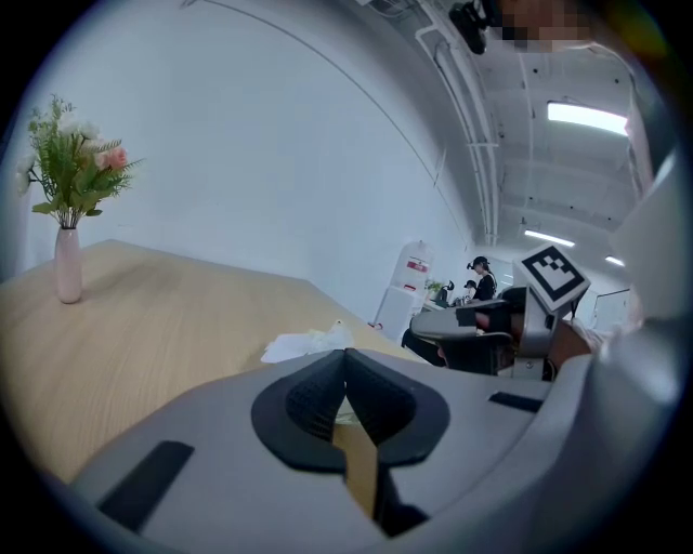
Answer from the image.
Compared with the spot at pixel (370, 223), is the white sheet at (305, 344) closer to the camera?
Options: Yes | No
Yes
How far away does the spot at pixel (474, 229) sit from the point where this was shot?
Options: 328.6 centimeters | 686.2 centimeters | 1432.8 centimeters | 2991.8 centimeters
328.6 centimeters
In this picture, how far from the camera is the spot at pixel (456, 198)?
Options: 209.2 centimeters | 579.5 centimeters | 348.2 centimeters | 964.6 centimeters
209.2 centimeters
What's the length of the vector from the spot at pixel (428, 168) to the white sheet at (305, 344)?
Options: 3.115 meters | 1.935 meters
1.935 meters
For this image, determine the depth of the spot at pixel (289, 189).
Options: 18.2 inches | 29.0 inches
29.0 inches
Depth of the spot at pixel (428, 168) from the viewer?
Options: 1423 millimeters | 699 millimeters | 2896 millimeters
1423 millimeters
